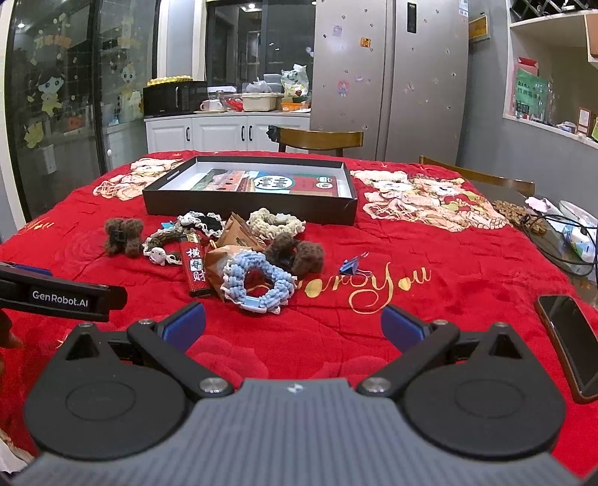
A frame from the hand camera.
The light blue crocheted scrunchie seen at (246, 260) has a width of 2.5 in.
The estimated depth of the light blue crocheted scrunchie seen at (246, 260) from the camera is 9.6 in.
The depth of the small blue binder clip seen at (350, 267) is 11.0 in.
